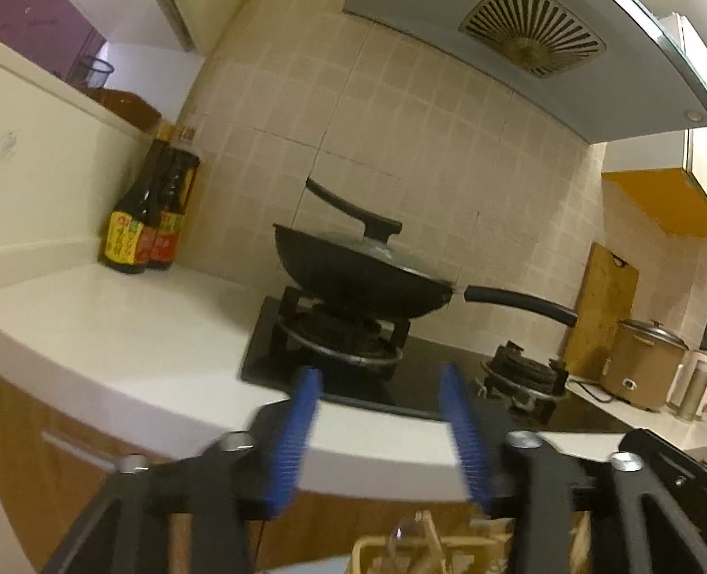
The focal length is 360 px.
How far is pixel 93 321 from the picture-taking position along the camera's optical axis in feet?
1.075

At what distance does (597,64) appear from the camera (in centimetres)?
58.1

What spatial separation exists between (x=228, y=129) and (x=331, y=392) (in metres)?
0.683

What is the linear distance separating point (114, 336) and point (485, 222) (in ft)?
2.924

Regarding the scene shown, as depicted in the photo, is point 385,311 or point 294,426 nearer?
point 294,426

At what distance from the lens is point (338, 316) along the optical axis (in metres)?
0.596

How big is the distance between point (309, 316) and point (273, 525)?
354 millimetres

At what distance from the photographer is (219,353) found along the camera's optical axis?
39.4 centimetres

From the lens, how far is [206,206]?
0.783 meters

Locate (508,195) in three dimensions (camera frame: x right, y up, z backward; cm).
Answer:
(43.6, 26.3, -91.2)

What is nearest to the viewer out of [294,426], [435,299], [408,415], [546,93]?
[294,426]

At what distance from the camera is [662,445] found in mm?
98

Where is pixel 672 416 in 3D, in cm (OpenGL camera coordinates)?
(98.7, -41.5, -70.9)

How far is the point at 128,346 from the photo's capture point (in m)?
0.314

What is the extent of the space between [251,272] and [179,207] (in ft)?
0.801

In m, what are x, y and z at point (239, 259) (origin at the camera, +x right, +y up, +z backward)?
(-0.274, 0.065, -0.818)

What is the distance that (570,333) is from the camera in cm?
100.4

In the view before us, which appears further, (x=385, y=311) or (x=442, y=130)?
(x=442, y=130)

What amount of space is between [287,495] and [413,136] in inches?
35.44

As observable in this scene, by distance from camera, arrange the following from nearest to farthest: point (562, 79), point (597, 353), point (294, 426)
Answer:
point (294, 426)
point (562, 79)
point (597, 353)

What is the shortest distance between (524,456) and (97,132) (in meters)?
0.635

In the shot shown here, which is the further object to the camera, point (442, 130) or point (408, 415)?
point (442, 130)

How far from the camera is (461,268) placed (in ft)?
3.030
